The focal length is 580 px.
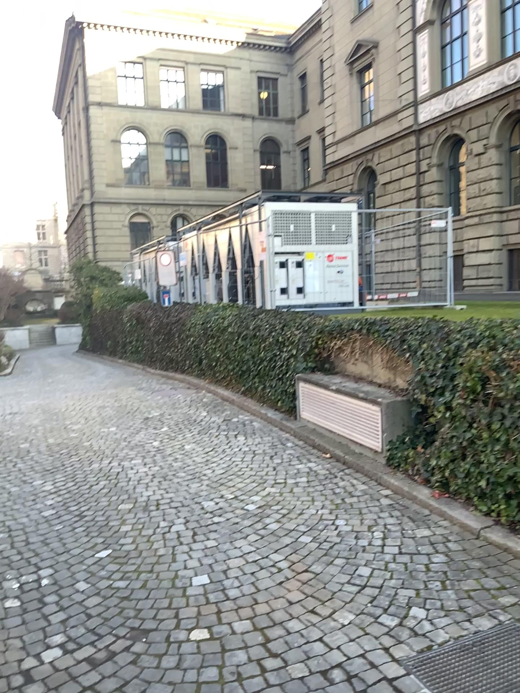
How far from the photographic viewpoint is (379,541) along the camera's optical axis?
11.7ft

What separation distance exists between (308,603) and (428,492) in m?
1.62

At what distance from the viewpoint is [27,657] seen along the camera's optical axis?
265 centimetres

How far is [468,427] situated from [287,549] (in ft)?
4.90

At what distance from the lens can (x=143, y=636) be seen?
9.09 ft

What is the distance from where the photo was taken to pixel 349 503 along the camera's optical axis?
13.8ft

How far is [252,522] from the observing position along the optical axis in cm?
400

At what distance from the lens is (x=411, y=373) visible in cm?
482

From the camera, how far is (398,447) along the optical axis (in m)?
4.74

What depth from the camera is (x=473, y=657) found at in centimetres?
248

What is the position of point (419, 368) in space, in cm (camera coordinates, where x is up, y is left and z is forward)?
(-24, -131, 469)

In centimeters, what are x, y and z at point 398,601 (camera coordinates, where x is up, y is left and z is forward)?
(-133, -70, 292)

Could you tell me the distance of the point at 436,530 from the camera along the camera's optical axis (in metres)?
3.66

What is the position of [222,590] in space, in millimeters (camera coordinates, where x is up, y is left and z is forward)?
(-1368, 200, 3143)
